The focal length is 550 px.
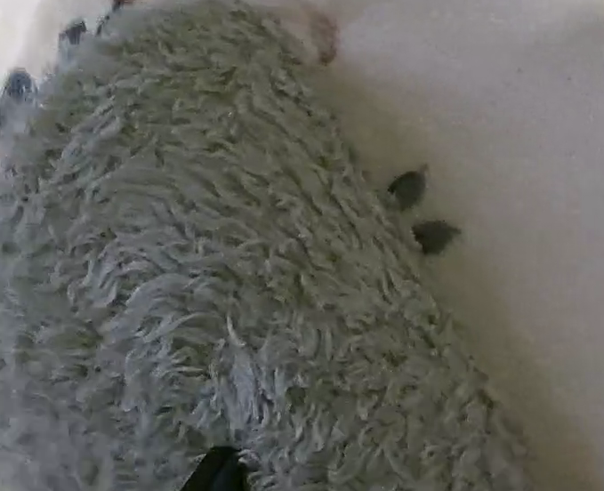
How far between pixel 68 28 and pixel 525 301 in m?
0.313

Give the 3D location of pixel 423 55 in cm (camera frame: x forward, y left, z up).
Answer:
(19.1, -4.2, 7.1)

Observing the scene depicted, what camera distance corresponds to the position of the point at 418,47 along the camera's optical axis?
193 millimetres

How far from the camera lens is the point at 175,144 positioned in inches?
6.72

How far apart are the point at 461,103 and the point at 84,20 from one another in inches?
9.66

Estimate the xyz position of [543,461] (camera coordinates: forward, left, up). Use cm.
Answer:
(15.7, -7.7, -7.0)

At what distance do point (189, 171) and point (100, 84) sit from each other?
5.7 cm

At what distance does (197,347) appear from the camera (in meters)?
0.153

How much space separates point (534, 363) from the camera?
16.2cm

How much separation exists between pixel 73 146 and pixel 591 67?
0.180 m

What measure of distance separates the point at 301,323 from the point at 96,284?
0.228 ft

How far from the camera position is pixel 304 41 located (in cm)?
21.8

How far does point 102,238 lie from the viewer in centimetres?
17.0

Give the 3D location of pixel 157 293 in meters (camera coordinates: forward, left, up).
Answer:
(0.159, 0.043, -0.013)

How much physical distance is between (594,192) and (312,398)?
0.108 metres

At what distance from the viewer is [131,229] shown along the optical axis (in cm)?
16.7

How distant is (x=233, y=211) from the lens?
16.0 cm

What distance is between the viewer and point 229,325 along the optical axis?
15.1 centimetres
